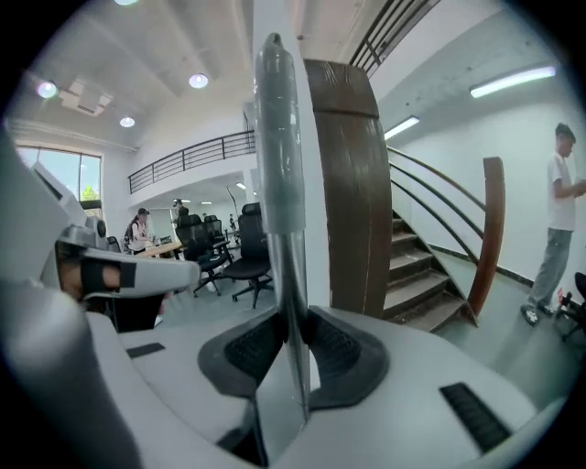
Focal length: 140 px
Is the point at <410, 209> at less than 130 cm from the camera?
No.
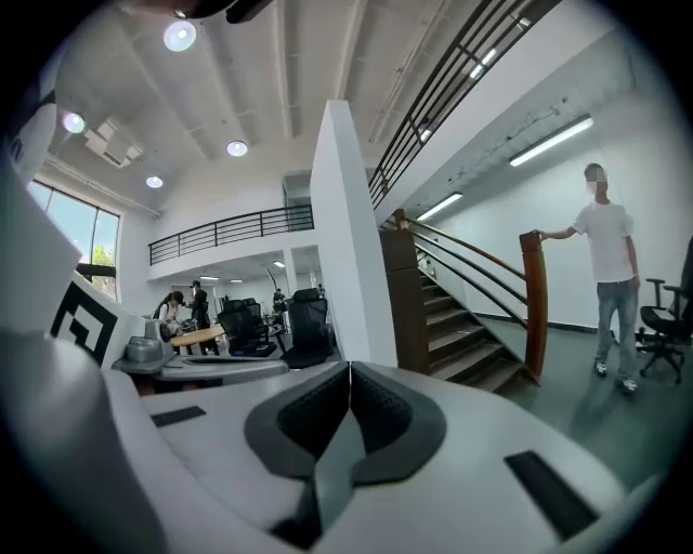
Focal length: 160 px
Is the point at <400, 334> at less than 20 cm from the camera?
No.
